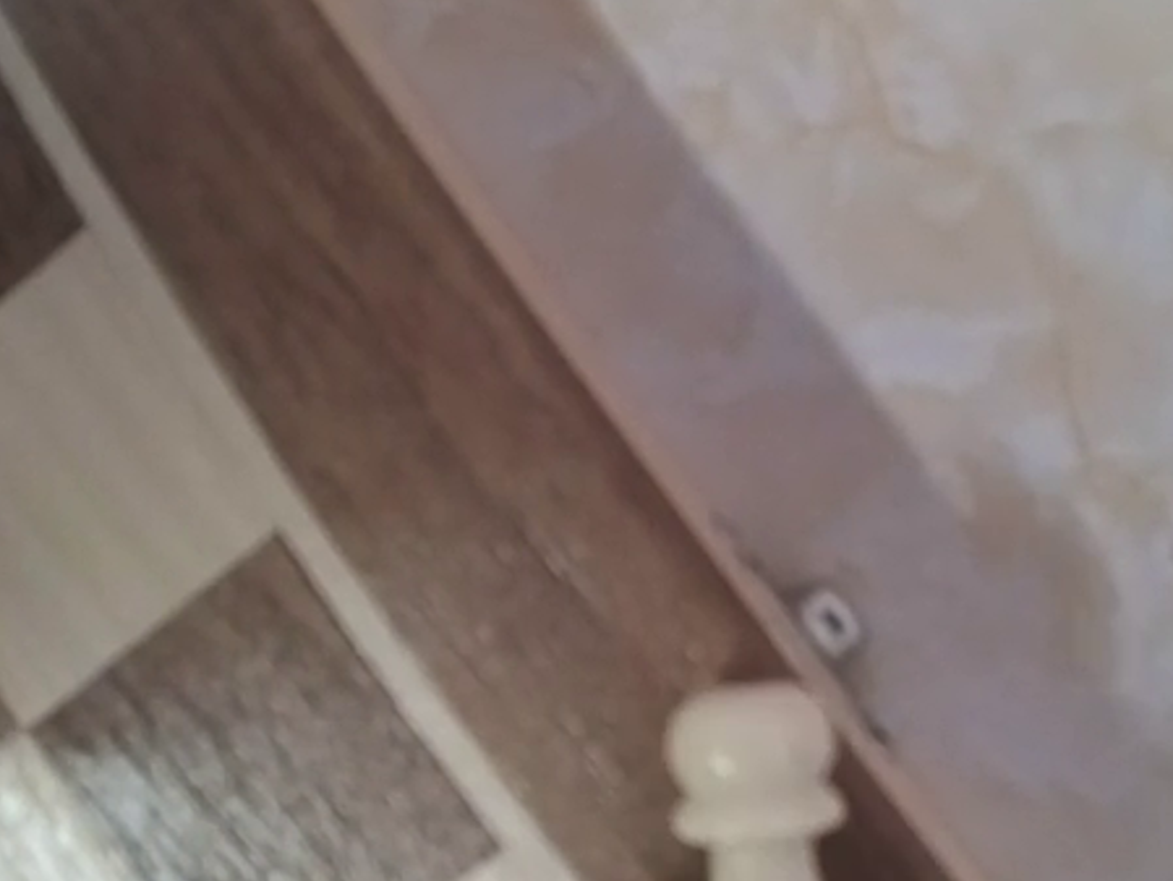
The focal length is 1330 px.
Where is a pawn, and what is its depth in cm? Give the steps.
Pixel: (748, 746)
Opposite edges: (676, 829), (845, 815)
Size in pixels = √((845 − 676)² + (829 − 815)²) = 170 px
True size ≈ 1.2 cm
Distance from the camera = focal length × true size ÷ size in pixels = 1330 × 1.2 ÷ 170 = 9.4 cm
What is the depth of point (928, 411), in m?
0.124
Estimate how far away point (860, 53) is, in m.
0.127
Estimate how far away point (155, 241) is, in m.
0.104
